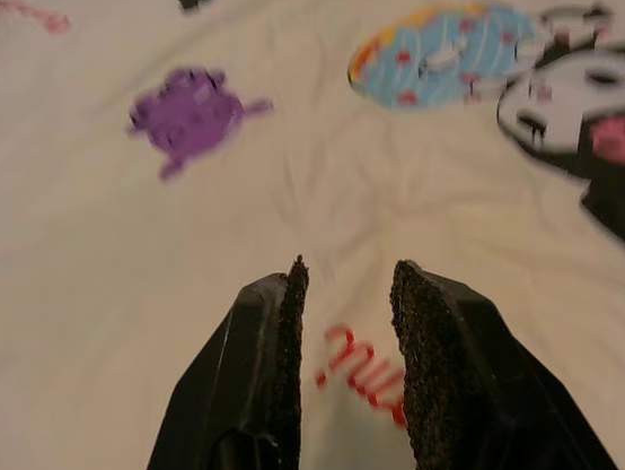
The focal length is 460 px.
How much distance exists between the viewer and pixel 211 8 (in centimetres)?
42.9

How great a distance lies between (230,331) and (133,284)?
0.203m

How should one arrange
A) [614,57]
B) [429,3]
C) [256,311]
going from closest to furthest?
[256,311]
[614,57]
[429,3]

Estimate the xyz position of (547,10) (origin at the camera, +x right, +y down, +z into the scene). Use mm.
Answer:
(181, -172, 357)

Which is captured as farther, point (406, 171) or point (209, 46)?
point (209, 46)

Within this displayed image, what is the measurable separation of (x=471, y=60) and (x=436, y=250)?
0.564 ft

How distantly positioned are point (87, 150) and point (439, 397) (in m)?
0.329

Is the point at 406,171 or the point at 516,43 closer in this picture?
the point at 406,171

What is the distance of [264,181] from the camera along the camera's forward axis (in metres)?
0.293

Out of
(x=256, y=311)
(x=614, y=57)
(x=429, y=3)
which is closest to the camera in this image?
(x=256, y=311)

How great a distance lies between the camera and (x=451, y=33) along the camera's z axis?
0.360m

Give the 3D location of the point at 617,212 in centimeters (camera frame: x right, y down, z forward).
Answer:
(16.0, -1.1, 24.2)

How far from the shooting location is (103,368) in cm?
22.4

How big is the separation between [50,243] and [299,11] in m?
0.286

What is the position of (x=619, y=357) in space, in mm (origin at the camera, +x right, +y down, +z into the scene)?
(133, 53, 199)

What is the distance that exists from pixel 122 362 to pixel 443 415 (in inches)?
7.71

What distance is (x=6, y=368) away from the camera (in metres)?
0.228

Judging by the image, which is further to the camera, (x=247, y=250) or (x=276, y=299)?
(x=247, y=250)

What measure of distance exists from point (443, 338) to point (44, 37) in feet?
1.578

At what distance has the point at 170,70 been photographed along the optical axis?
377 mm

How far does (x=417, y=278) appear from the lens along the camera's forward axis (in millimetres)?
97

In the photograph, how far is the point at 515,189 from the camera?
0.861 ft

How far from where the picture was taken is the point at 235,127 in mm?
328
